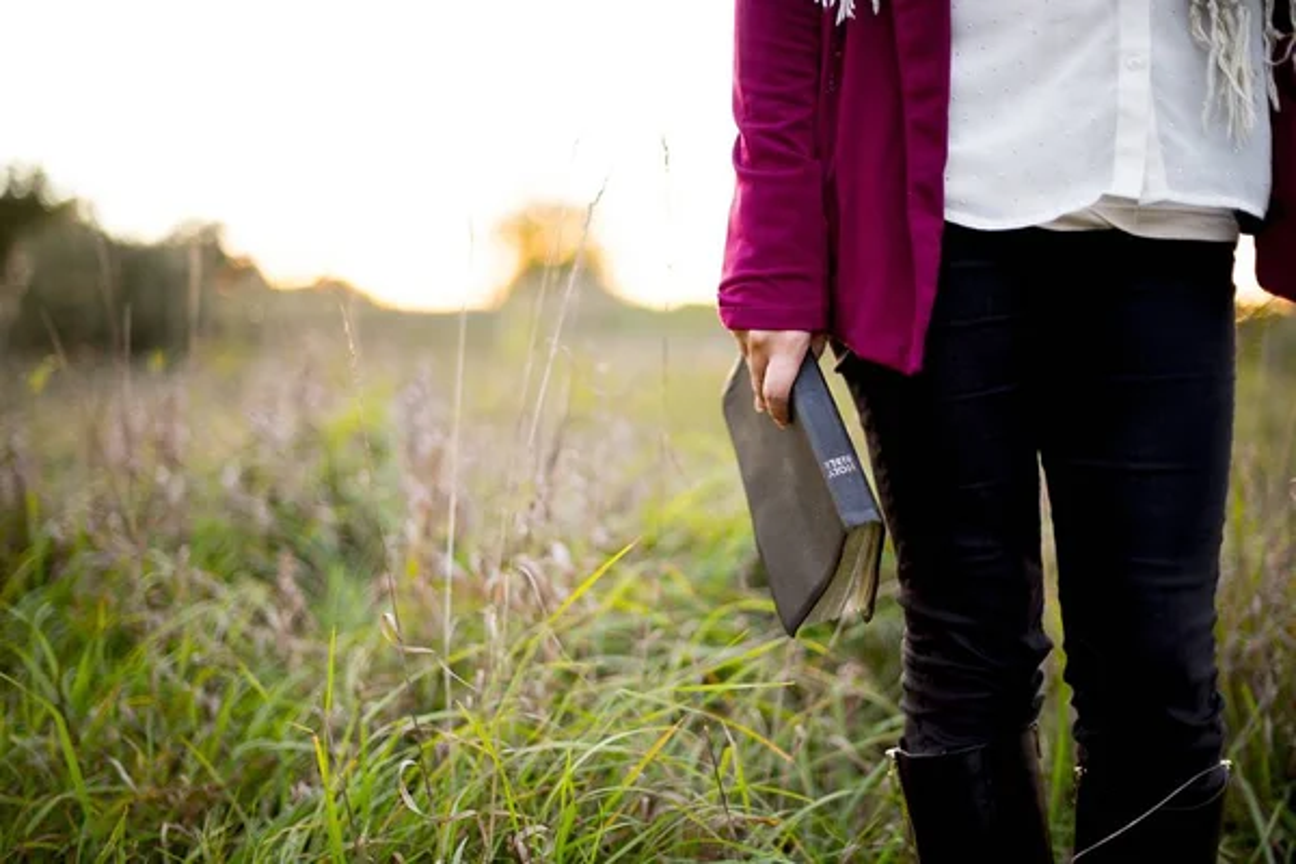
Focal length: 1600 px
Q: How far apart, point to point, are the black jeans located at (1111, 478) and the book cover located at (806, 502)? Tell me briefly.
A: roughly 0.28 m
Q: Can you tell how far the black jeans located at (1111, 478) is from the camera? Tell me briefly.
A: The camera is 1.45 m from the black jeans located at (1111, 478).
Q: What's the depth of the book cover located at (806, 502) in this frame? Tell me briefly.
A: 1.52 m, roughly.
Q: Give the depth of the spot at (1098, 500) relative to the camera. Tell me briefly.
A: 1.46 m from the camera.
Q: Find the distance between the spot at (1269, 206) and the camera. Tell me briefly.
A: The camera is 1.50 m from the spot at (1269, 206).
